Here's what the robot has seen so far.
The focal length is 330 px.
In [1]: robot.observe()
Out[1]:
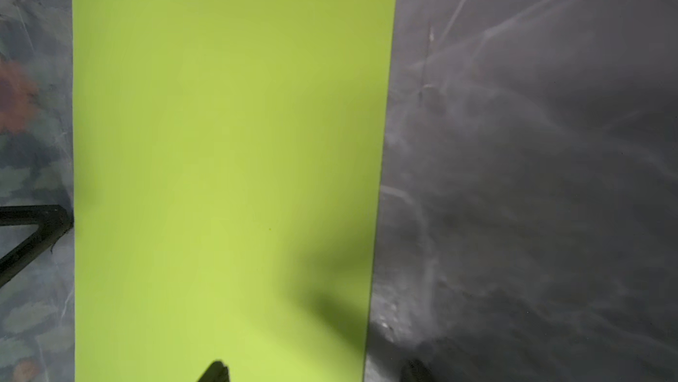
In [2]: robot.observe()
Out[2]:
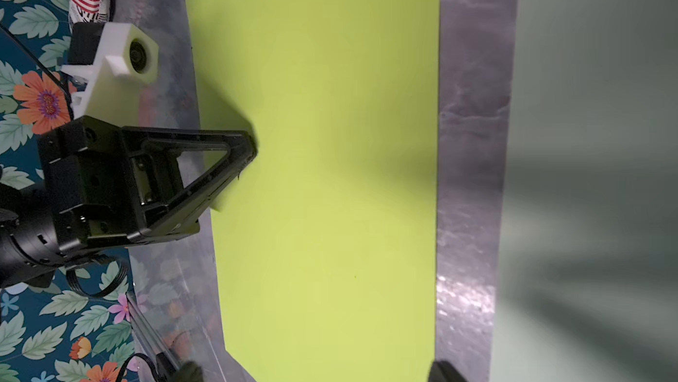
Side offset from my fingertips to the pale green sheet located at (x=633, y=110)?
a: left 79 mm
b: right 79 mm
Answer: b
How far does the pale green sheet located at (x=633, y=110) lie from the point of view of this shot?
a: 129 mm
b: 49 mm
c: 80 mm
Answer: c
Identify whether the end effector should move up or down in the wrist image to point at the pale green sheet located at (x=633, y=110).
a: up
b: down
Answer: a
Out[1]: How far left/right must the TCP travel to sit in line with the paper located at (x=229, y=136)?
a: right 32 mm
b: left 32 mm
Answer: b
